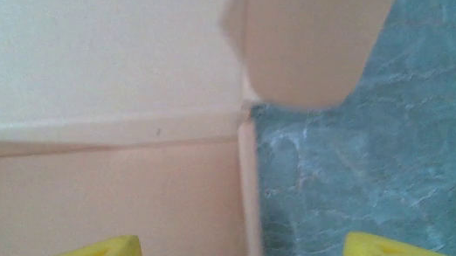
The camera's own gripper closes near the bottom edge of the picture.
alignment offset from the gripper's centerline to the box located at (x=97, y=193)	left 7 cm; down 3 cm
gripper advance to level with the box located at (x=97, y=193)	6 cm
